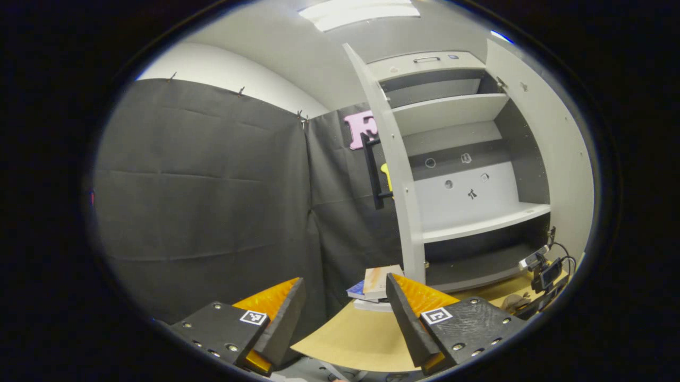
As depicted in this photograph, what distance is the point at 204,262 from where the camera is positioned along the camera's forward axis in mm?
618

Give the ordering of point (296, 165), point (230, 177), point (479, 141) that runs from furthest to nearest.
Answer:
1. point (296, 165)
2. point (230, 177)
3. point (479, 141)

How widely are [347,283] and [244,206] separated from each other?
94.3cm

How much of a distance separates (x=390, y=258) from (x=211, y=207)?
109.6 centimetres

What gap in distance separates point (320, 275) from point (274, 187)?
80.6 centimetres

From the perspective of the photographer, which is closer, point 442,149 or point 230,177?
point 442,149

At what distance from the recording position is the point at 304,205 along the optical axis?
119.7cm

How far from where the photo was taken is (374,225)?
1.009 m

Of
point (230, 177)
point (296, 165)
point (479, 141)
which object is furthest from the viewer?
point (296, 165)

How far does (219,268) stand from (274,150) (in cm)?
91.8

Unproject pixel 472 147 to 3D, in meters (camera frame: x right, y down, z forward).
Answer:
(0.541, -0.224, 0.518)

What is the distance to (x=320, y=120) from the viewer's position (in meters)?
1.197

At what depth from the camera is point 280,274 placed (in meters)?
0.927

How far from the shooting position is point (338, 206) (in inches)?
44.54

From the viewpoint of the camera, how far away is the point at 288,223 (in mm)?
1067

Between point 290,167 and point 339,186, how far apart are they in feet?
1.246

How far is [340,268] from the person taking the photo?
113.0cm

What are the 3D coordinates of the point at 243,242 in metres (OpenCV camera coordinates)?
(-0.554, 0.305, 0.820)

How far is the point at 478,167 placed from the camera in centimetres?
51.1

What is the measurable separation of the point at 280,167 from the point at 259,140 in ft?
0.850

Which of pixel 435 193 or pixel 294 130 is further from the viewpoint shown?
pixel 294 130

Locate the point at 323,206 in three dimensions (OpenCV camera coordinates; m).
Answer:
(-0.125, 0.089, 1.193)

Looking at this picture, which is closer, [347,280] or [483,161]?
[483,161]
